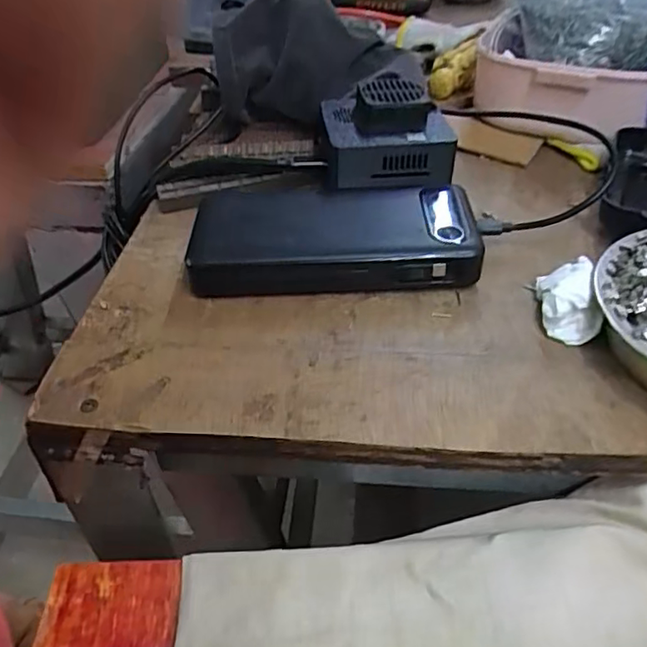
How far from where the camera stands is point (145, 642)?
0.23 metres

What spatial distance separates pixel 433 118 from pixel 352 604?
279 mm

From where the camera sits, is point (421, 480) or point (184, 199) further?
point (184, 199)

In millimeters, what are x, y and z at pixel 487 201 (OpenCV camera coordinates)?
(104, -78, 382)

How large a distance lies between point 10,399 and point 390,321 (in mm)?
1196

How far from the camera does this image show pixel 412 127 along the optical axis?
1.167ft

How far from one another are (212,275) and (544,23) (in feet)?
0.96

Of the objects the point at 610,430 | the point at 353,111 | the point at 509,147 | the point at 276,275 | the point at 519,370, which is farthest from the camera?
the point at 509,147

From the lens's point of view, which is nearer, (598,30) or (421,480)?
(421,480)

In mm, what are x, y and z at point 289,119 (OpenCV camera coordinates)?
(-24, -144, 424)

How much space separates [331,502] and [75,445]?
13.0cm

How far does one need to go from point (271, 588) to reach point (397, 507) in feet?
0.32

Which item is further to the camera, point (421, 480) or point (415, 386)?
point (421, 480)

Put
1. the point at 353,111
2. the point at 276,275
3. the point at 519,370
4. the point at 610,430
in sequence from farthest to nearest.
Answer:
the point at 353,111 → the point at 276,275 → the point at 519,370 → the point at 610,430

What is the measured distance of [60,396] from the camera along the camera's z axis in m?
0.27

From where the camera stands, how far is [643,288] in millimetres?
272

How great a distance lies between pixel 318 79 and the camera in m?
0.41

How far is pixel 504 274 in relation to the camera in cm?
33.0

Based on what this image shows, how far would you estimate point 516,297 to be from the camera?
311 mm

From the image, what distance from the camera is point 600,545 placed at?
247 millimetres

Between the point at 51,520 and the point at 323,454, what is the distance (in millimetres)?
750

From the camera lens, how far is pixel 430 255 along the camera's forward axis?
0.30 meters

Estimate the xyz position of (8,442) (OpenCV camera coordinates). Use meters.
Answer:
(-0.595, 0.225, 1.133)
